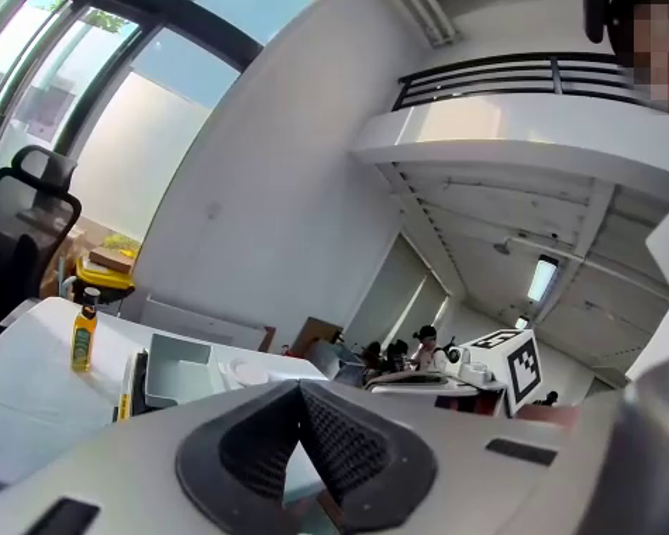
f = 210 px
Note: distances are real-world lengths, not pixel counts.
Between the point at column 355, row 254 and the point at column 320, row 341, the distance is 1.04 m.
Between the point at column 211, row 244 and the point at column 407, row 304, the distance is 3.53 m.
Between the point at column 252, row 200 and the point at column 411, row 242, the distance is 2.53 m.
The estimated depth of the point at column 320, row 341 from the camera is 2.26 m.
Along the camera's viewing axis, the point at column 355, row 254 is 2.36 m out.
